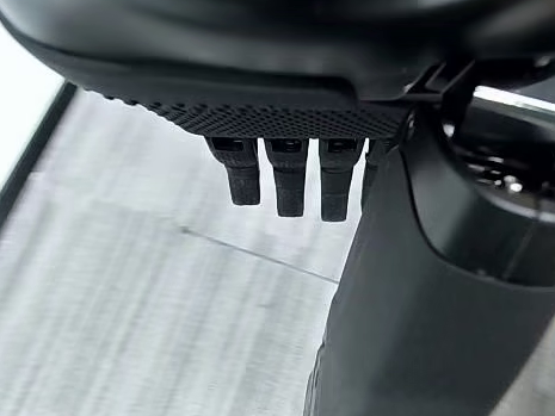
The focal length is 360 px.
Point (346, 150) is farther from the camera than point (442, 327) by 54 mm.
